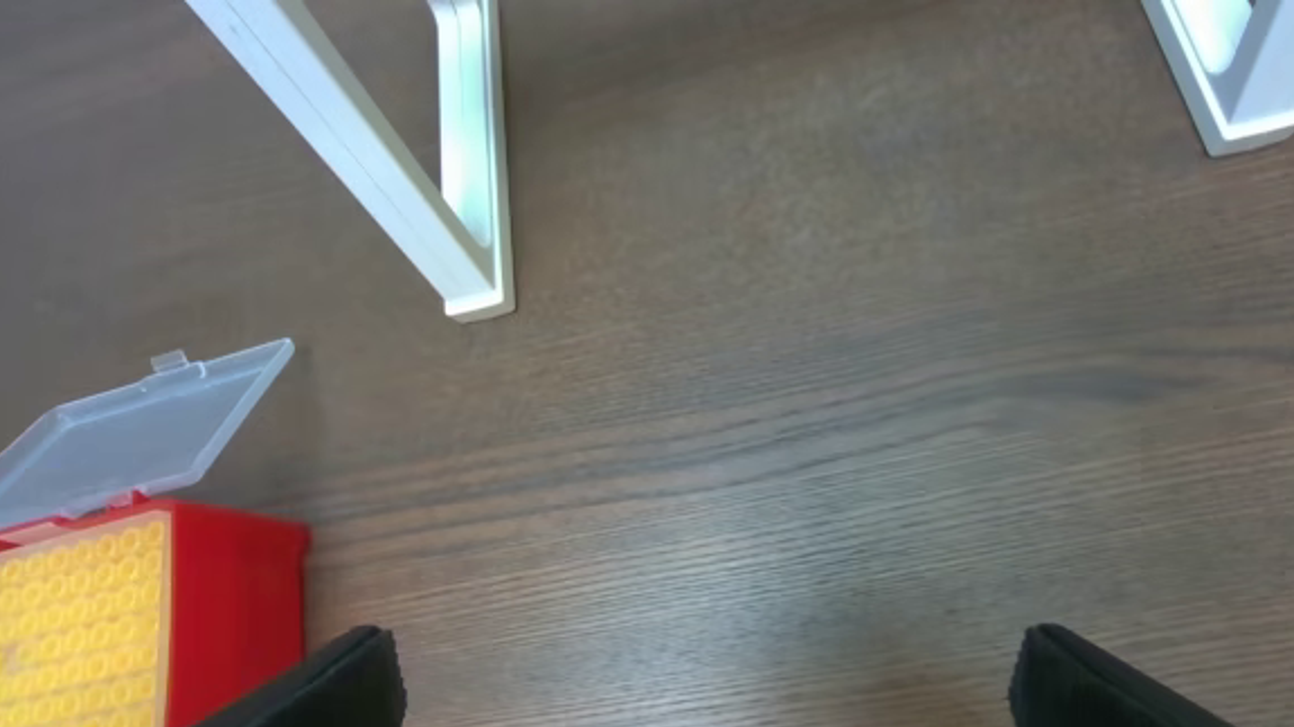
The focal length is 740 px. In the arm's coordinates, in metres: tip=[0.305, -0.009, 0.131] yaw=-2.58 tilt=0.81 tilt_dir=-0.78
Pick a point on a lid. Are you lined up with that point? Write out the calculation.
Lid: at (127, 442)
Spot straight below the gripper: (812, 637)
Offset right in the picture: about -0.295 m
Offset up in the picture: about 0.071 m
Picture right, in the arm's axes = (cos(yaw), sin(yaw)) = (cos(-2.58), sin(-2.58)) = (-0.846, -0.533)
Picture up, in the arm's axes = (-sin(yaw), cos(yaw)) = (0.533, -0.846)
Move = offset right * picture right + offset up * picture up = -0.295 * (-0.846, -0.533) + 0.071 * (0.533, -0.846) = (0.287, 0.097) m
Goal = tip + move = (0.305, -0.009) + (0.287, 0.097) = (0.592, 0.088) m
Length of the move = sqrt(0.287^2 + 0.097^2) = 0.303 m
Lined up (within 0.02 m)? 0.303 >= 0.02, so no
